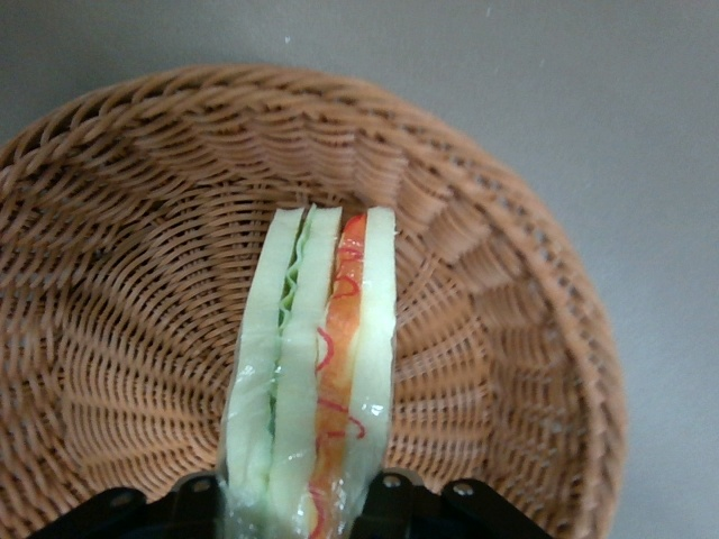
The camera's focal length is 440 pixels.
Input: what depth is the surface at <649, 119> at
Output: 19.3 centimeters
Input: distance camera the triangular white-bread wedge sandwich @ <318, 371>
Output: 12.9 centimeters
Input: what is distance of the surface at <522, 101> to the camera
Output: 19.3 centimeters
